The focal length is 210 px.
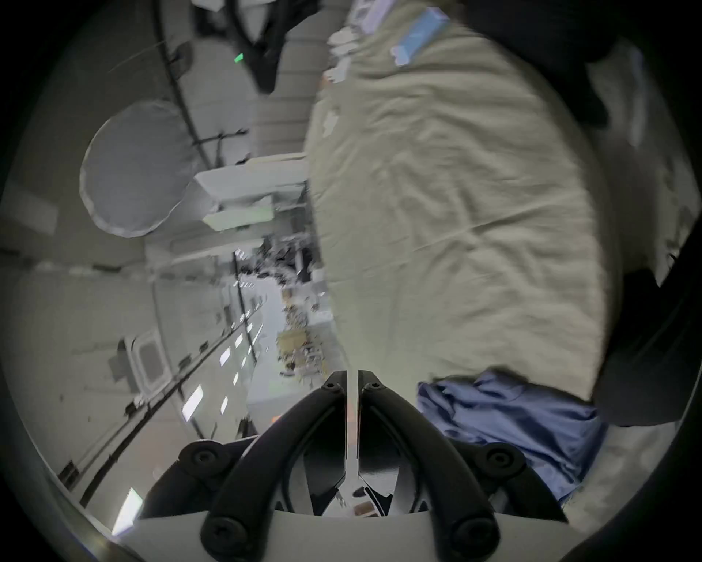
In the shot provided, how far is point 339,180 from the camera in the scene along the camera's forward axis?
0.611 meters

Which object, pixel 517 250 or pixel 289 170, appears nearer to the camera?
pixel 517 250

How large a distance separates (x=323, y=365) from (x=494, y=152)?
660.6 centimetres

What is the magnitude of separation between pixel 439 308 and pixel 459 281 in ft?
0.238

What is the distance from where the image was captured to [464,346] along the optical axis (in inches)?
11.54

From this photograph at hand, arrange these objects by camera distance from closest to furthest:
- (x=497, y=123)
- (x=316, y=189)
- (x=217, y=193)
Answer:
(x=497, y=123), (x=316, y=189), (x=217, y=193)

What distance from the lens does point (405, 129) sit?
293 mm

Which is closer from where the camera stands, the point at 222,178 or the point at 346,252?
the point at 346,252

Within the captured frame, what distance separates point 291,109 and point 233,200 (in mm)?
3257

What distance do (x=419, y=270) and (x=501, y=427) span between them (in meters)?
0.315

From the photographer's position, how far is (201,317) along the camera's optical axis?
667.2cm

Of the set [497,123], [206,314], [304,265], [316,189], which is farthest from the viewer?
[206,314]

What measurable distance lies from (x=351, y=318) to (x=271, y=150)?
1106mm

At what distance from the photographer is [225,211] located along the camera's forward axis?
3.475m

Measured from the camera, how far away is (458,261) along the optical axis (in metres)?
0.277

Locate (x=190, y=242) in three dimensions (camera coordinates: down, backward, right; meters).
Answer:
(-1.216, -5.047, -4.904)

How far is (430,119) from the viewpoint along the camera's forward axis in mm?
238

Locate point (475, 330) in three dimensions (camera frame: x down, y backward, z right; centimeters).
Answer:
(7.1, -26.8, 18.3)

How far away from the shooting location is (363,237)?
55.5 cm

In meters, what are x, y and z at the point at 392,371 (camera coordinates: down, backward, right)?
(0.264, -0.571, 0.120)

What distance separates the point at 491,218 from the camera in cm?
21.2

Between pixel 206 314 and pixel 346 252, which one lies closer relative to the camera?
pixel 346 252

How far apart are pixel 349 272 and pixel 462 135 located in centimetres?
56.1
